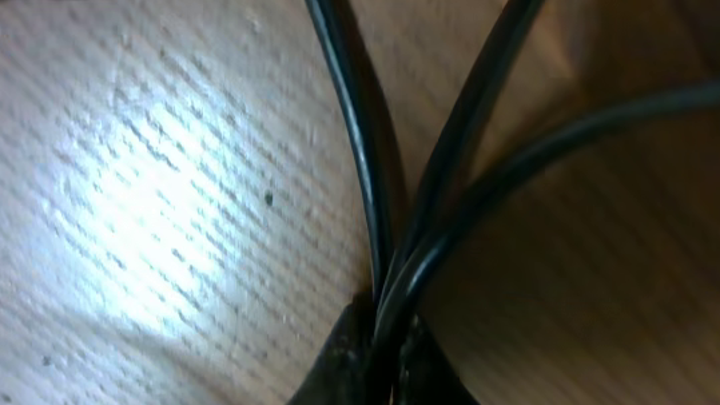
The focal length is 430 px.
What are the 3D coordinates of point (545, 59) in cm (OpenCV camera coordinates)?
(3.5, -2.7, 7.9)

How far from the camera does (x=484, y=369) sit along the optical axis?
10.1 centimetres

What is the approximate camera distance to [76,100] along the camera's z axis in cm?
8.5

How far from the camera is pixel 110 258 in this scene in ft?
0.31

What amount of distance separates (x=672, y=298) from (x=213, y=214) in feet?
0.33

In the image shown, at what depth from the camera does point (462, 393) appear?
0.06m

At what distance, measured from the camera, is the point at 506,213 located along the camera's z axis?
0.09 m

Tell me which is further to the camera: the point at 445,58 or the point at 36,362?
the point at 36,362

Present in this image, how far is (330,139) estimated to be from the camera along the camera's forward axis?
8.5cm

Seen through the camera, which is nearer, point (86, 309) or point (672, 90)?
point (672, 90)

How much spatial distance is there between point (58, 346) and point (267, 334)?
0.05 meters

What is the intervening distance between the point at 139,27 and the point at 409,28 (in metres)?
0.05

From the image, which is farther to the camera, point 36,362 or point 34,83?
point 36,362

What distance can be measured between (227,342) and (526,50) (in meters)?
0.09

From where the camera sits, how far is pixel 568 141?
83mm

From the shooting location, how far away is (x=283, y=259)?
0.09m

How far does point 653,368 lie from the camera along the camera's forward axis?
99mm

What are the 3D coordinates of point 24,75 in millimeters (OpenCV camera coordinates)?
(-65, -25, 84)

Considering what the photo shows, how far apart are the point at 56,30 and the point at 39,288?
0.186 feet

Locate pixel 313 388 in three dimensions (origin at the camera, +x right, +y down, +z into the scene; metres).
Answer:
(-0.007, 0.027, 0.064)
